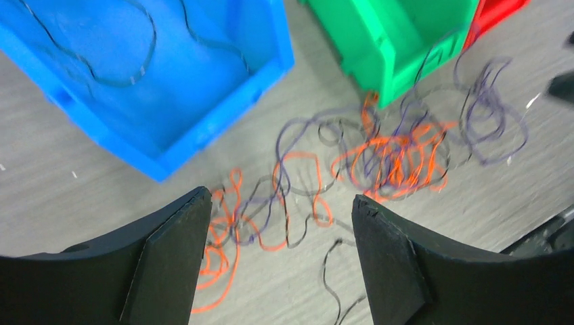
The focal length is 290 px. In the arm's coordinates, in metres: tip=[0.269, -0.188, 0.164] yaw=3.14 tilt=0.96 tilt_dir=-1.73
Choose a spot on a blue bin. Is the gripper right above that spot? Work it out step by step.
Blue bin: pixel (154, 68)
Spot straight below the gripper: (250, 191)
Offset right in the picture ≈ -0.094 m
Offset up in the picture ≈ 0.119 m
Picture right, in the arm's axes = (cos(yaw), sin(yaw)) = (cos(3.14), sin(3.14)) = (-1.000, 0.002)
Picture up, in the arm's axes = (-sin(yaw), cos(yaw)) = (-0.002, -1.000)
Move = offset right · picture right + offset up · picture up = -0.094 · (-1.000, 0.002) + 0.119 · (-0.002, -1.000) = (0.094, -0.119) m
New position = tip + move = (0.269, -0.188) + (0.094, -0.119) = (0.363, -0.307) m
Distance to move = √(0.094² + (-0.119)²) = 0.152 m
Lined up (within 0.02 m)? 0.152 ≥ 0.02, so no
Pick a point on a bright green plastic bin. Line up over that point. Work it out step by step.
Bright green plastic bin: pixel (385, 57)
Spot straight below the gripper: (250, 191)
Offset right in the picture ≈ 0.106 m
Offset up in the picture ≈ 0.116 m
Picture right, in the arm's axes = (cos(yaw), sin(yaw)) = (cos(3.14), sin(3.14)) = (-1.000, 0.002)
Picture up, in the arm's axes = (-sin(yaw), cos(yaw)) = (-0.002, -1.000)
Move = offset right · picture right + offset up · picture up = 0.106 · (-1.000, 0.002) + 0.116 · (-0.002, -1.000) = (-0.106, -0.116) m
New position = tip + move = (0.269, -0.188) + (-0.106, -0.116) = (0.163, -0.304) m
Distance to move = √((-0.106)² + (-0.116)²) = 0.157 m
Already lined up (within 0.02 m)? 0.157 ≥ 0.02, so no
